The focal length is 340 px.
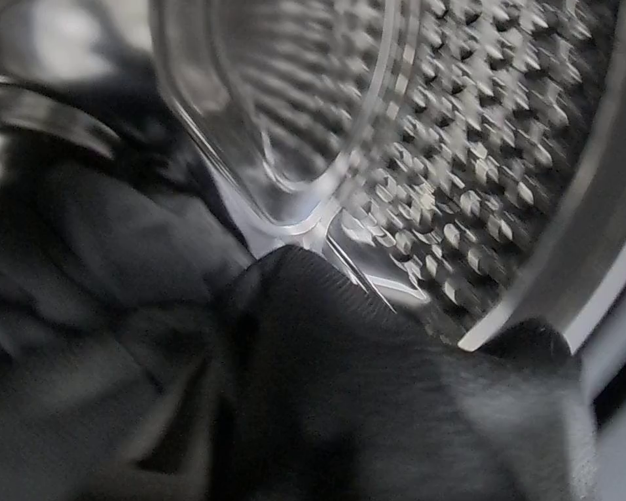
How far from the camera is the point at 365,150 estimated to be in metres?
0.334

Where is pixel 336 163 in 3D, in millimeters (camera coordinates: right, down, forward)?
(25, -87, 339)

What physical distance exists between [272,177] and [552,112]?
0.733 ft

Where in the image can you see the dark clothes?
[374,437]

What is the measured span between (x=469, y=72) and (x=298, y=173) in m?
0.174

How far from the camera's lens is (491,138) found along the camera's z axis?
0.230 meters

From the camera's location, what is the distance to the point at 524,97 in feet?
0.653

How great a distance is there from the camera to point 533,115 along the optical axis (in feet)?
0.653

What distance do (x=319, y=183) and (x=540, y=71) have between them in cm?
21.6

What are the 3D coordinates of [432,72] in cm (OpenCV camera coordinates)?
(10.7, -14.6, 25.9)

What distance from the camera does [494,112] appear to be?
0.733 ft

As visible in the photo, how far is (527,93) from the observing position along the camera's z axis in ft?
0.645

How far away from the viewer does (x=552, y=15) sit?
15.6 cm

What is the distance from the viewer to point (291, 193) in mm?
317
